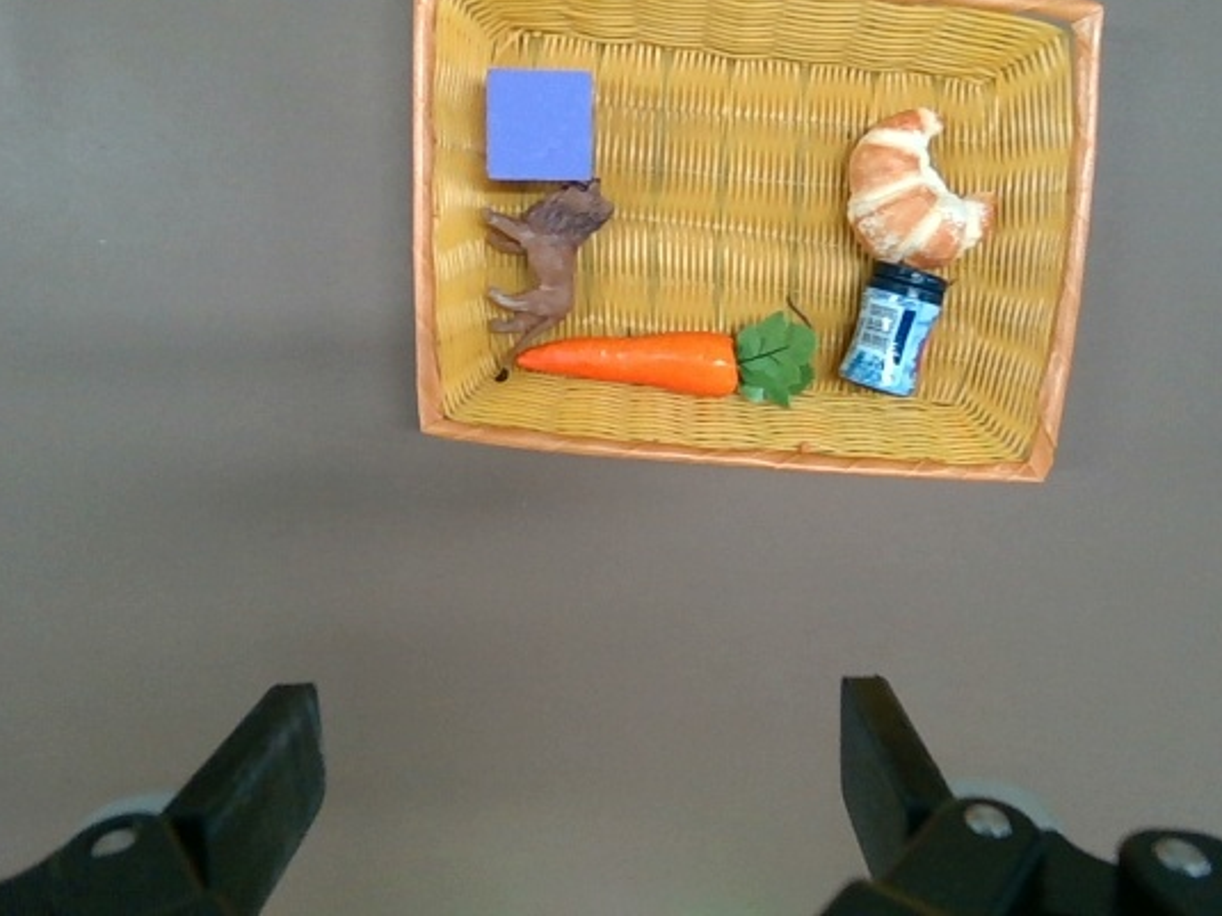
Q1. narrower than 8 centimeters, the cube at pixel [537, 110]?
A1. Yes.

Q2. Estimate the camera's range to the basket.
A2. 55.8 centimeters.

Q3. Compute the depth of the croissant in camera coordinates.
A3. 53.2 centimeters.

